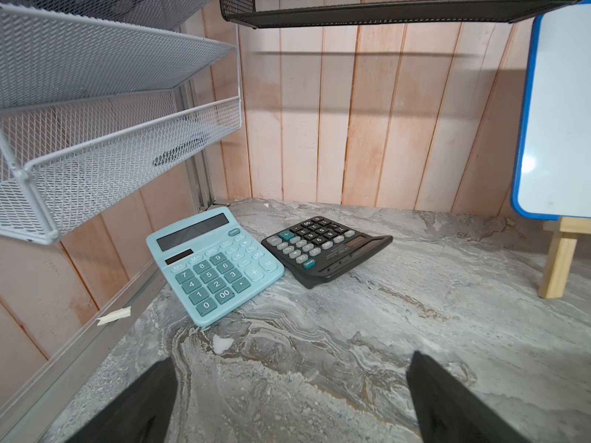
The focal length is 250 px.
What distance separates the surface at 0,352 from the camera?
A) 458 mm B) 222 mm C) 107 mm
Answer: B)
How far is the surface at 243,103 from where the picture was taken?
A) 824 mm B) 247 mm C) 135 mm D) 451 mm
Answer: D)
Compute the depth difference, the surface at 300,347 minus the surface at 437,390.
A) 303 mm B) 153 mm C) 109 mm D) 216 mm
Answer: B)
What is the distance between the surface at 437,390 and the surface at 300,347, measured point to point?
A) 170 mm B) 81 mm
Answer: A)
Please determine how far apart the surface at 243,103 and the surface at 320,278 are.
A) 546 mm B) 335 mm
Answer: B)
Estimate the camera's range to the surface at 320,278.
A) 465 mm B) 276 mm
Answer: B)
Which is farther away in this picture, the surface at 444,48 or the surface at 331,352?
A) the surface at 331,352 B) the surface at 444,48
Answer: B)
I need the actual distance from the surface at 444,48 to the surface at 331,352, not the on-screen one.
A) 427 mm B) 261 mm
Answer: A)
